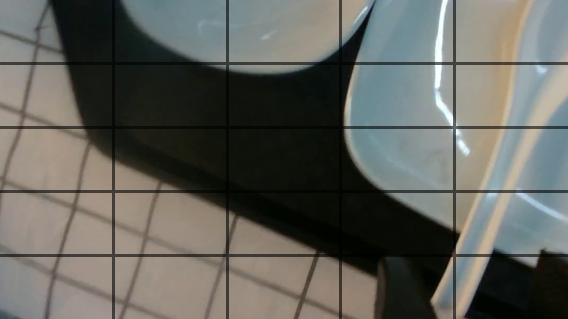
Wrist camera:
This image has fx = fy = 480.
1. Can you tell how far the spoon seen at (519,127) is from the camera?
0.217 m, roughly.
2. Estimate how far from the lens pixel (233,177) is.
Roughly 0.256 m from the viewpoint.
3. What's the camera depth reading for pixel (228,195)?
It's 0.258 m away.
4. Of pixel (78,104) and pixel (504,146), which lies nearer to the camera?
It's pixel (504,146).
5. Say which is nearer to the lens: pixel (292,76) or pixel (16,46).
Pixel (292,76) is closer.
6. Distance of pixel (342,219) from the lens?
That's 0.243 m.
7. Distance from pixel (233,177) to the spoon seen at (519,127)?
roughly 0.143 m
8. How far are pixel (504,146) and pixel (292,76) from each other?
roughly 0.107 m
